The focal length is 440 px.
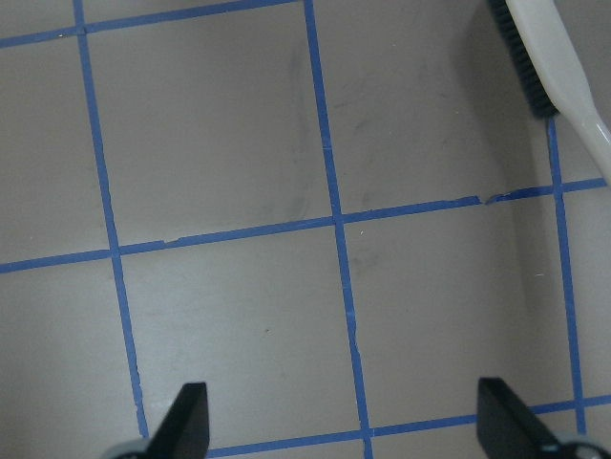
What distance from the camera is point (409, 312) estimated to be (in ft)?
1.59

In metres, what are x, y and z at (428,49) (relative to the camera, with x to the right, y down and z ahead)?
(0.124, -0.188, 0.468)

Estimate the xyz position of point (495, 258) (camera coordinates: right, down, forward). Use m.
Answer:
(0.200, 0.035, 0.481)

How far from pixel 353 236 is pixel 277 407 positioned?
0.21 metres

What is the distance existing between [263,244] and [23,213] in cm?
26.5

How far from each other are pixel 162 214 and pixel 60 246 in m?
0.12

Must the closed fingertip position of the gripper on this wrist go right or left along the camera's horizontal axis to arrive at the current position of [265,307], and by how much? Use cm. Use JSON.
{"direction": "left", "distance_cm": 6.1}

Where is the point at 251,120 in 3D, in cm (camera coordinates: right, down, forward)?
(-6.4, -11.4, 47.4)

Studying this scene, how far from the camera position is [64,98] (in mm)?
472

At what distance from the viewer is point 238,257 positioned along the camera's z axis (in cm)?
48.3

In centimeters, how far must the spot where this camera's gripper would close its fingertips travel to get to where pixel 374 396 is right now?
36.0

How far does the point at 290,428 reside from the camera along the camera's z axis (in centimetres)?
49.4

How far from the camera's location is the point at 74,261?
0.48 meters

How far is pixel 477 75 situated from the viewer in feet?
1.54

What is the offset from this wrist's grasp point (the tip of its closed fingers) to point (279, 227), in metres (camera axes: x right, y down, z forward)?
(-0.046, -0.059, 0.321)

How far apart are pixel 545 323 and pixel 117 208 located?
0.48 meters

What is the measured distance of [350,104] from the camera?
472 mm

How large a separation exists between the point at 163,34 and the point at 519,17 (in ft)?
1.18

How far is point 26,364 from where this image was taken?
1.609 feet

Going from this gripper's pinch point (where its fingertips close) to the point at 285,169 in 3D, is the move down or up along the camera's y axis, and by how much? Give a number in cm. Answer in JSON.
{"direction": "up", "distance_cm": 12.1}

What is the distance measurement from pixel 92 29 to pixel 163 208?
20.4 cm

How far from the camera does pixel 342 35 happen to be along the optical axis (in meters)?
0.47
